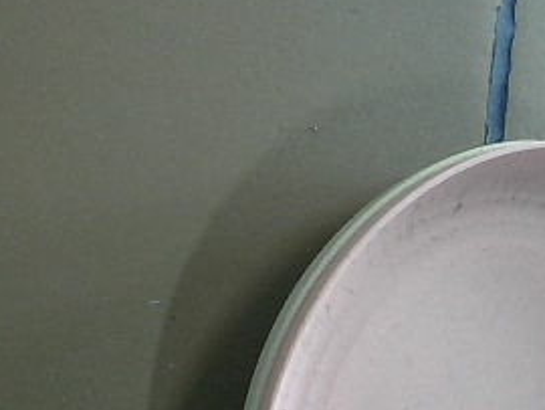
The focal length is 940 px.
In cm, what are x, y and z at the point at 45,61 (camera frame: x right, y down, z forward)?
(-6.9, -4.4, 28.0)

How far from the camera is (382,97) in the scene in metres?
0.340

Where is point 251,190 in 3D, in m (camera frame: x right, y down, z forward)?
(-0.007, -0.005, 0.319)

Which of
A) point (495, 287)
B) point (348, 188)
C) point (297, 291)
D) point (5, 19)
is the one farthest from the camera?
point (495, 287)

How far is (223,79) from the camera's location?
309 mm

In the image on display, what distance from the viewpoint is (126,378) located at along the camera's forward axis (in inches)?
11.97

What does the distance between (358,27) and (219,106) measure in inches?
2.39

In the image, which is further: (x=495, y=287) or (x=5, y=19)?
(x=495, y=287)

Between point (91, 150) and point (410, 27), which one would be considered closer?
point (91, 150)

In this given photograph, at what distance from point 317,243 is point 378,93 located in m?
0.058

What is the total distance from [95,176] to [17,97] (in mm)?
35

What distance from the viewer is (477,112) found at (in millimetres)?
361

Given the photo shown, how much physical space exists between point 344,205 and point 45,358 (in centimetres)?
11.7

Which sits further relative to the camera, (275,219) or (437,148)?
(437,148)

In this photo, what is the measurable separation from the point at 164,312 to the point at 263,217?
0.153 ft

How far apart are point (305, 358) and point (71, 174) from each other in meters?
0.098

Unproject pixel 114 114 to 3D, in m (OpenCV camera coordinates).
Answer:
(-0.050, -0.029, 0.292)

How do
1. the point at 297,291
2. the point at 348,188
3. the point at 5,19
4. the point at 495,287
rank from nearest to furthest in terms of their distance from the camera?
the point at 5,19
the point at 297,291
the point at 348,188
the point at 495,287

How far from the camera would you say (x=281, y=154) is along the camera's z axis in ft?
1.059

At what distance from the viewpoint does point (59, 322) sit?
11.47 inches

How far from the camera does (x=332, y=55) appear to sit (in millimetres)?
329

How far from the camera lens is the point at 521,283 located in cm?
36.5

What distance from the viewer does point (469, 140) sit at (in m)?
0.361
